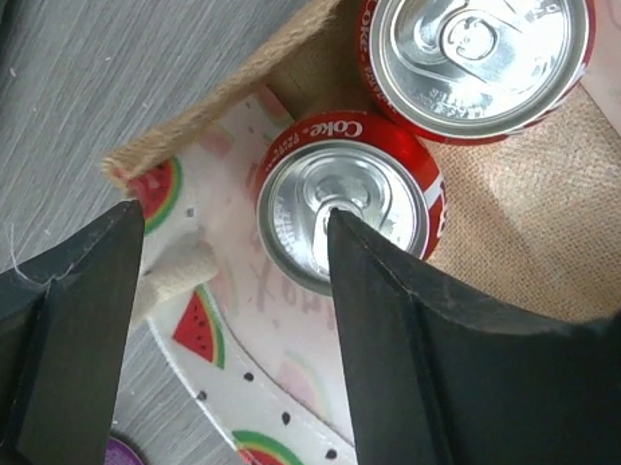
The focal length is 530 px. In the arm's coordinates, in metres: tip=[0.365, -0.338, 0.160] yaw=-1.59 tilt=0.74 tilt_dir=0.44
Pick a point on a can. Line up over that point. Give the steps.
Can: pixel (478, 19)
Where the gripper would land: (262, 190)
Gap right in the picture ≈ 0.060 m
Gap up in the picture ≈ 0.055 m
Picture right, in the arm's axes = (cos(yaw), sin(yaw)) = (cos(-1.59), sin(-1.59)) = (-0.019, -1.000)
Picture up, in the arm's axes = (-sin(yaw), cos(yaw)) = (1.000, -0.019)
Move = gap right · picture right + gap up · picture up = 0.060 · (-0.019, -1.000) + 0.055 · (1.000, -0.019) = (0.054, -0.061) m
Goal = tip + move = (0.365, -0.338) + (0.054, -0.061) = (0.419, -0.399) m
Distance to move = √(0.054² + (-0.061)²) = 0.081 m
Lined up to begin with (within 0.02 m)? 0.081 ≥ 0.02, so no
